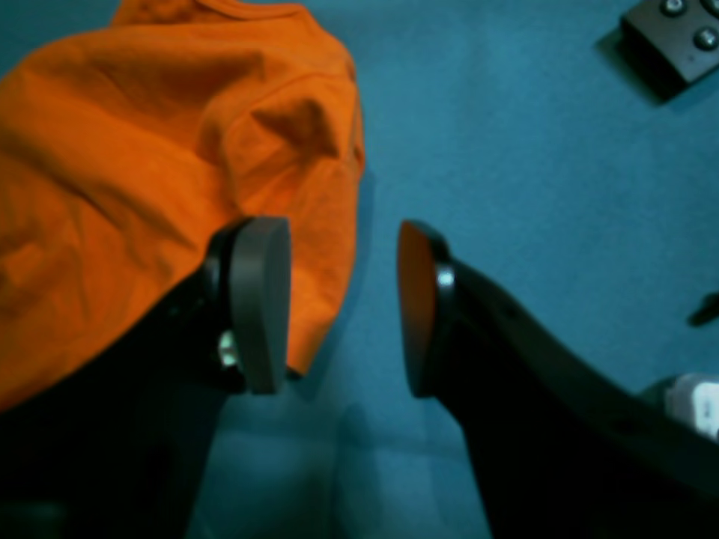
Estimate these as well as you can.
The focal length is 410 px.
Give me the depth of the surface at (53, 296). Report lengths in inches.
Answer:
9.2 in.
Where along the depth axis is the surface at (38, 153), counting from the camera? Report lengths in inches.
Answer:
9.0 in.
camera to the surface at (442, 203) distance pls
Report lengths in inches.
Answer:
7.6 in.
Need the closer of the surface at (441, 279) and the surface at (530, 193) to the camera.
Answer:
The surface at (441, 279).
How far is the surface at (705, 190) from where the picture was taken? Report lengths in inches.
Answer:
6.5 in.
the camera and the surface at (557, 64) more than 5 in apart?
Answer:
Yes.
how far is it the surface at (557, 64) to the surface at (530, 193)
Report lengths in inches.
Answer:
2.4 in.
